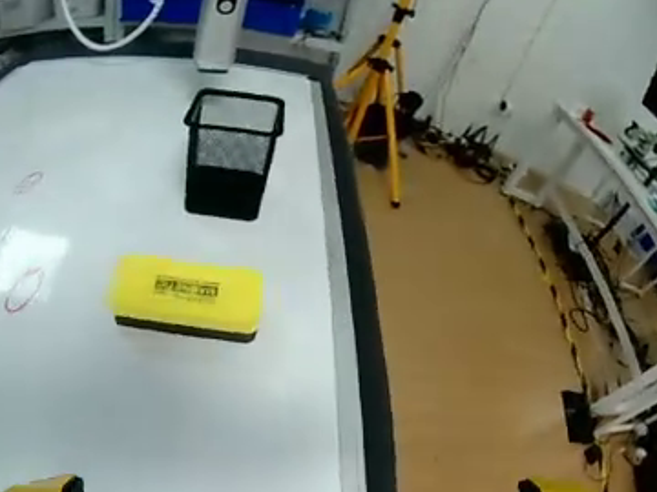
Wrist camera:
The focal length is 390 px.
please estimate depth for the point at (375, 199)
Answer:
Approximately 183.3cm.
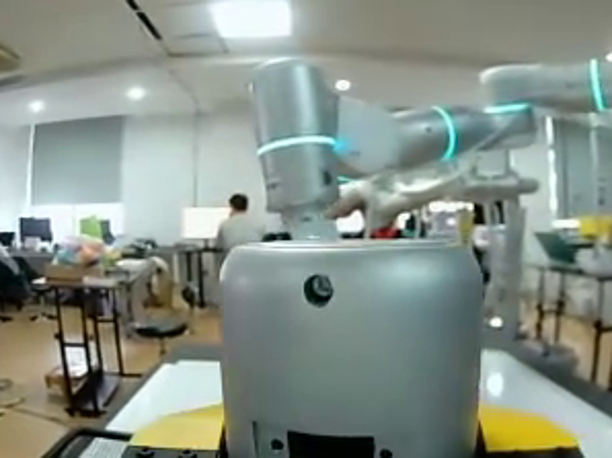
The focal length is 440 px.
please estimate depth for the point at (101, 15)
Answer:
Approximately 285.9cm.
